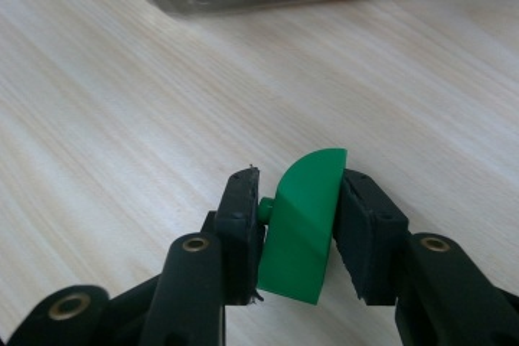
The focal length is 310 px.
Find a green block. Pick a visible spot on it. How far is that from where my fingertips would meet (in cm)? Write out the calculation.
Where the fingertips would meet: at (295, 191), depth ≈ 11.2 cm
Green block: at (299, 214), depth ≈ 9.3 cm
Forward = object depth − fingertip depth = 9.3 − 11.2 = -1.9 cm
Right of the fingertips ≈ 0.0 cm
Down from the fingertips ≈ 0.6 cm
Total distance = √(forward² + right² + down²) = √((-1.9)² + 0.0² + 0.6²) = 2.0 cm
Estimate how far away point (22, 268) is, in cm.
14.6
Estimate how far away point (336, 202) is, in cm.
9.4
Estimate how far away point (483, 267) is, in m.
0.114
